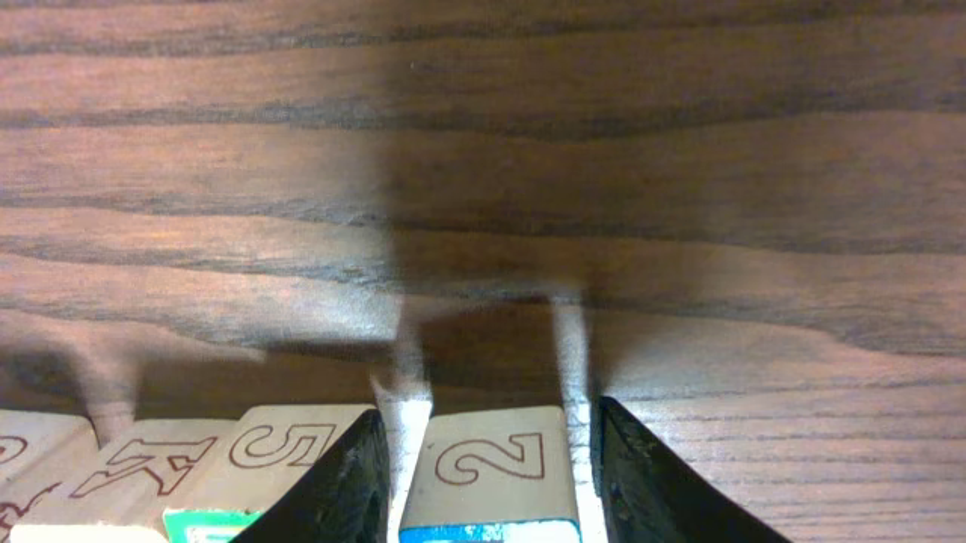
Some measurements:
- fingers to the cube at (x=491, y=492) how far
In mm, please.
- 13mm
